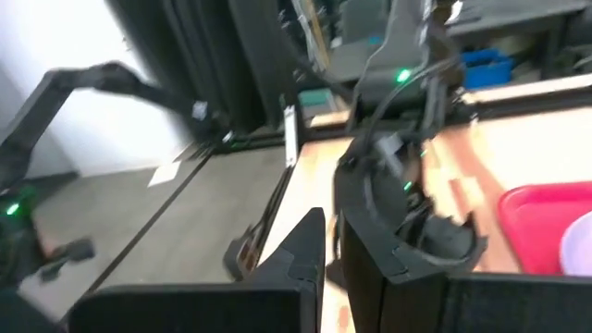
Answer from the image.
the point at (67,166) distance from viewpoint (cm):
388.6
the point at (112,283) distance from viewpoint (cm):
203.7
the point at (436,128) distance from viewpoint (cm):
26.7
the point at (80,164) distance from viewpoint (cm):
383.6
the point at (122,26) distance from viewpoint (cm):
304.2
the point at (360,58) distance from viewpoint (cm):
136.8
